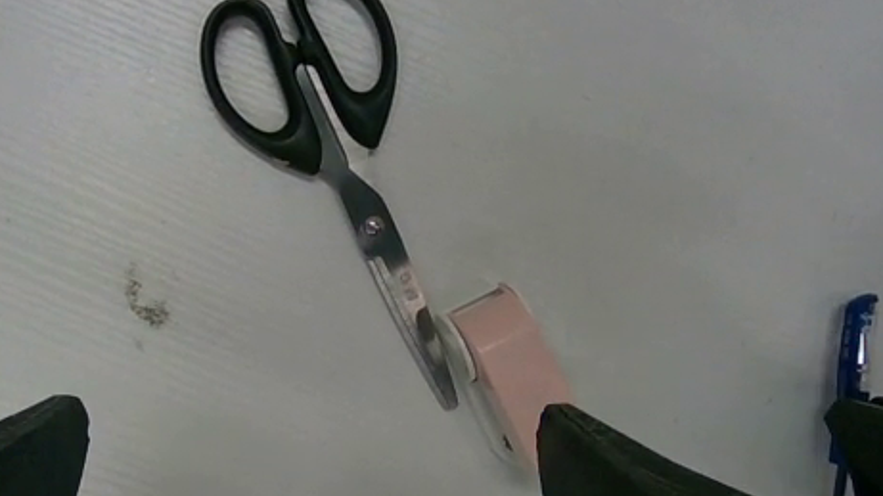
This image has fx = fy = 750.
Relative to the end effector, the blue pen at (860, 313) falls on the right.
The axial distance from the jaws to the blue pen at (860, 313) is 10.2cm.
